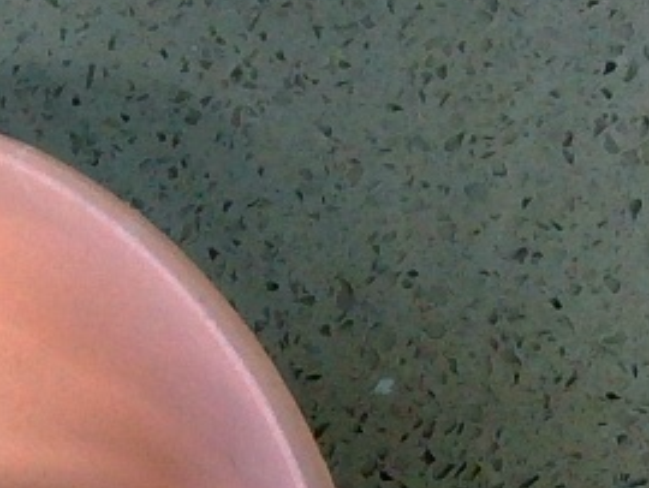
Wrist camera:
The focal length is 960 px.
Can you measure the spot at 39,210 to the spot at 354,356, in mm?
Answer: Roughly 65 millimetres in a straight line.
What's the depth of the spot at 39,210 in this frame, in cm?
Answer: The depth is 9.9 centimetres.
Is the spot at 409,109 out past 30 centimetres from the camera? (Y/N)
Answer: N.
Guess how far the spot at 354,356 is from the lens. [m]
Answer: The camera is 0.149 metres from the spot at 354,356.
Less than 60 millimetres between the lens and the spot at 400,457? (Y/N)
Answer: N.
